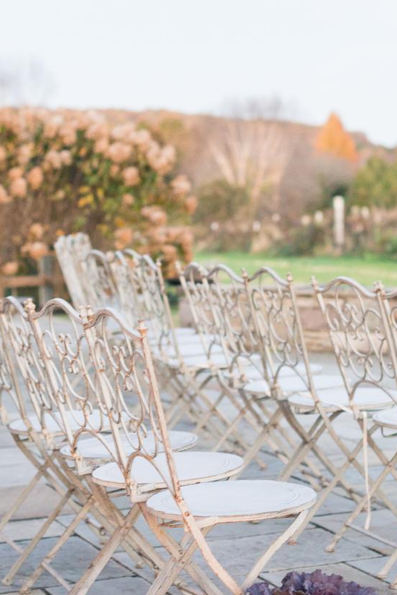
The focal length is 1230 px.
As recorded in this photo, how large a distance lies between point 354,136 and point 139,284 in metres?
14.2

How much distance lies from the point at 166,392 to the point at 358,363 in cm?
354

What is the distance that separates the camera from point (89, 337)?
2728 millimetres

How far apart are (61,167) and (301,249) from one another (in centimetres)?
626

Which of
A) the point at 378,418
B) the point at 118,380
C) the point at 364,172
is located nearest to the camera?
the point at 118,380

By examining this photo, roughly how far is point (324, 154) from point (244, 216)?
1.91 meters

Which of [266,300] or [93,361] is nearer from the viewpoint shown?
[93,361]

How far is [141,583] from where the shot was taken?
3.51 m

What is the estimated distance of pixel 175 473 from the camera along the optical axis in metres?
2.51

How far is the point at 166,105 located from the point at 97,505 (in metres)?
15.8

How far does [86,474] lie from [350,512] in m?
1.54

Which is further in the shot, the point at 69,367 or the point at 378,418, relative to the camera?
the point at 378,418

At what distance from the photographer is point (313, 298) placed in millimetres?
9442

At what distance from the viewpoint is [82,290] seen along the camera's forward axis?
705 centimetres

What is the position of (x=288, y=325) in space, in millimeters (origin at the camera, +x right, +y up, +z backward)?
(298, -93, -4049)

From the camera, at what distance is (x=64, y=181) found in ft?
37.5

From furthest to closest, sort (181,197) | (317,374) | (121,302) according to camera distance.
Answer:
(181,197)
(121,302)
(317,374)

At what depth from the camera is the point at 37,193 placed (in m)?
11.4

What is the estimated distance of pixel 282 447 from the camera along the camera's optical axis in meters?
5.40

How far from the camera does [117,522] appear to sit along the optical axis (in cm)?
312

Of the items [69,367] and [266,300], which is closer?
[69,367]

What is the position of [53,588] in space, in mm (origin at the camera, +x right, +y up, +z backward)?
(-412, -828, -3496)

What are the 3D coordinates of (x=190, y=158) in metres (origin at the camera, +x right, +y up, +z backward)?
(-0.11, 2.01, -17.90)
